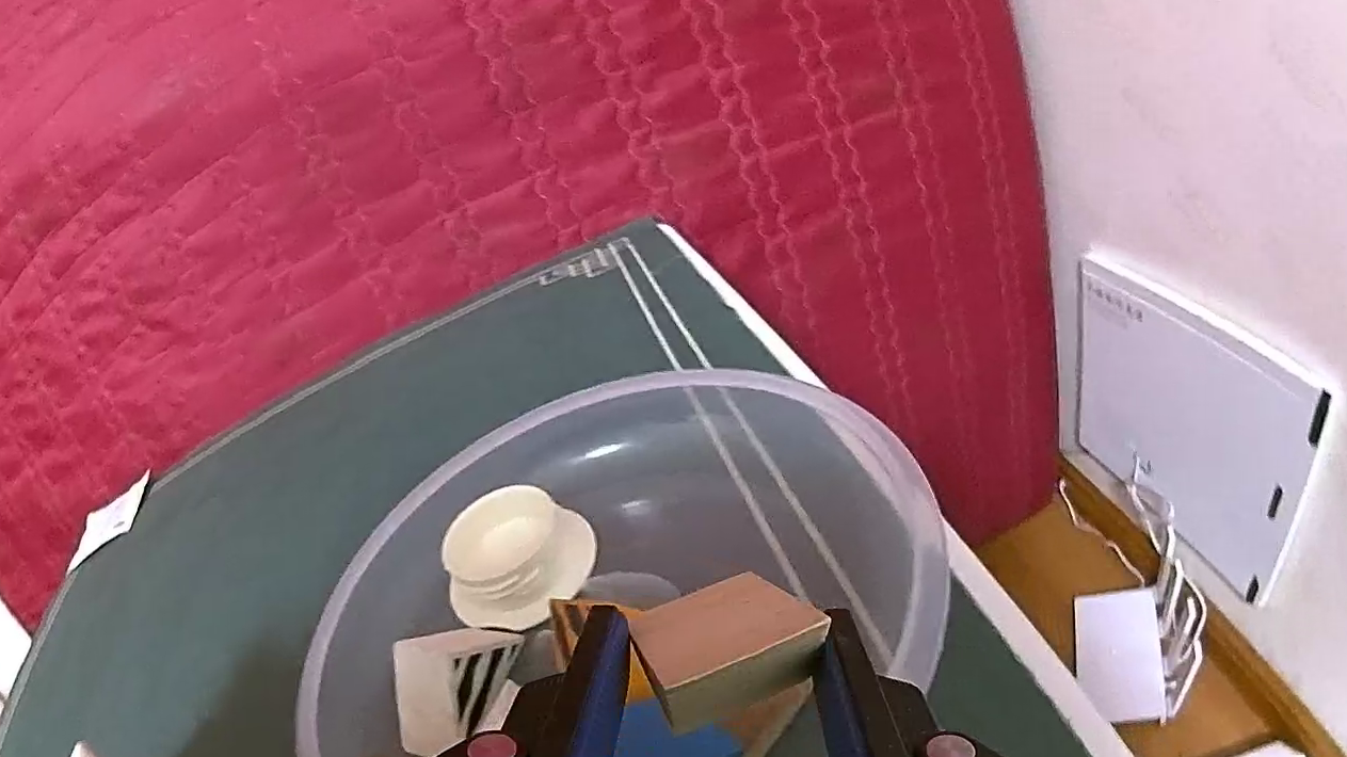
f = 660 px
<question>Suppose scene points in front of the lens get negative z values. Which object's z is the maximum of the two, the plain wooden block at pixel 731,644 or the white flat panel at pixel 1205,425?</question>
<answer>the plain wooden block</answer>
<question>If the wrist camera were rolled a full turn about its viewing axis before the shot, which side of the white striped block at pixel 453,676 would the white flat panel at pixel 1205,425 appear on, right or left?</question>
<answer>right</answer>
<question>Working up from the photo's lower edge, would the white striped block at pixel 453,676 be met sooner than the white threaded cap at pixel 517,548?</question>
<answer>yes</answer>
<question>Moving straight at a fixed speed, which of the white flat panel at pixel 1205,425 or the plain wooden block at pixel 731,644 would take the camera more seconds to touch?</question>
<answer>the white flat panel</answer>
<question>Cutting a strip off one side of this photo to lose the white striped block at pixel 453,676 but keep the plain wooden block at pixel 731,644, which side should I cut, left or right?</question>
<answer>left</answer>
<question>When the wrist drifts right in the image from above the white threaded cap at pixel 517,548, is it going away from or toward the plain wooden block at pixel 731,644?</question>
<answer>toward</answer>
